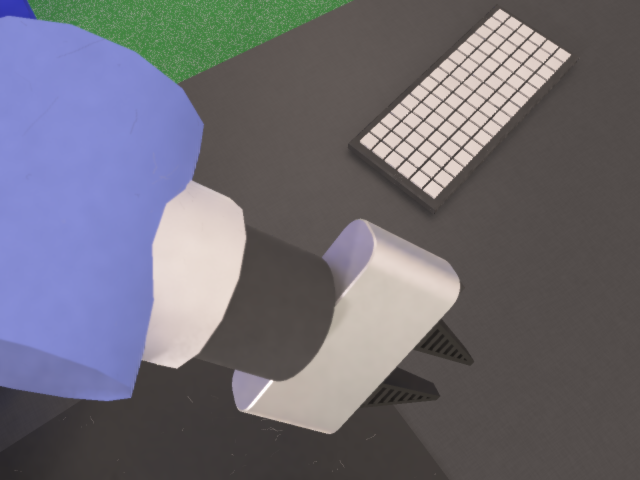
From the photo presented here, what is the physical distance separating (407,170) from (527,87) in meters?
0.197

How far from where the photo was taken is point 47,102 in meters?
0.218

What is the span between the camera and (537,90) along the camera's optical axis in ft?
2.618

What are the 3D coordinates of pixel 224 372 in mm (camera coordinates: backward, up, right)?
(-652, -134, -96)

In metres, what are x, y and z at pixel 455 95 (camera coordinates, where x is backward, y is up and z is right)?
(-0.787, 0.176, 0.165)

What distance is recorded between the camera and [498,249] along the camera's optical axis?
2.364 feet

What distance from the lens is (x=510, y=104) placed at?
784mm

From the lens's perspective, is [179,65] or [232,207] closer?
[232,207]

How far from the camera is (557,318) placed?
2.259 feet

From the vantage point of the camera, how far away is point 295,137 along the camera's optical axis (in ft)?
2.544

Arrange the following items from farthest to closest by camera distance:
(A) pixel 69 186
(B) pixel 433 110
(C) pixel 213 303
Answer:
(B) pixel 433 110 → (C) pixel 213 303 → (A) pixel 69 186

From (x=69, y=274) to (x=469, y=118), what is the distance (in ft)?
2.125

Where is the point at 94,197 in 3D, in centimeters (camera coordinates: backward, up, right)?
(-21.6, 1.4, -7.5)

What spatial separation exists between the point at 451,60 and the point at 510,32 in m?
0.092

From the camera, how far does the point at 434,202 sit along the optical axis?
72.8cm

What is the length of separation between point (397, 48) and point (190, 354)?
2.178 ft

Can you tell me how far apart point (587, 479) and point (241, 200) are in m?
0.457

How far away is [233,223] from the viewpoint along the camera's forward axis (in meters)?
0.267

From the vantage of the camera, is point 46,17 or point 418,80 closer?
point 418,80

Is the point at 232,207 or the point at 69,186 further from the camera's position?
the point at 232,207

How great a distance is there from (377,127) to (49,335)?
0.609 m

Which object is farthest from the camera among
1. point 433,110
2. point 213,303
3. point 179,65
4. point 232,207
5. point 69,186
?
point 179,65

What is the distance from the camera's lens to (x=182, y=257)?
245 millimetres
